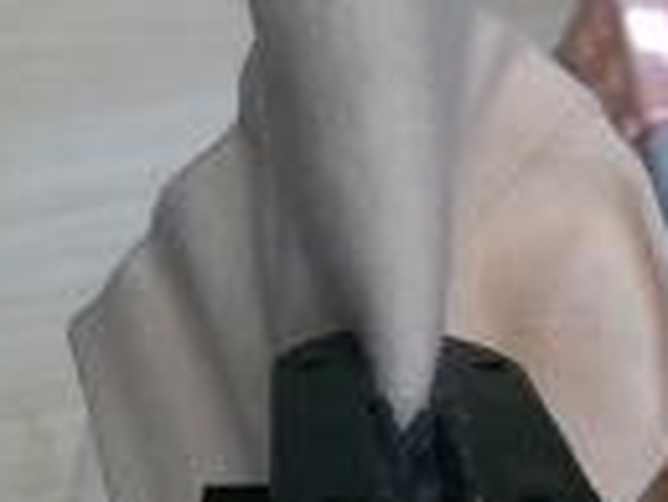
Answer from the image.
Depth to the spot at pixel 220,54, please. Around 31.3cm.
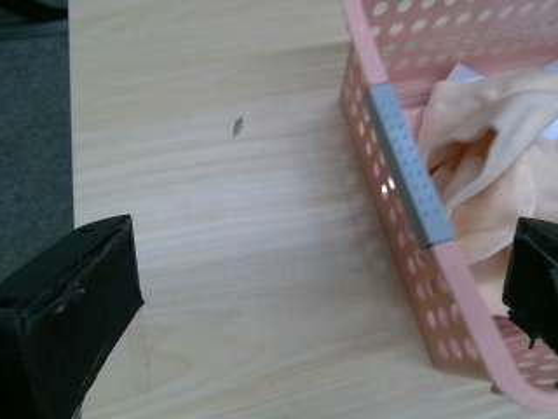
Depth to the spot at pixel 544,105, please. Around 19.6cm.
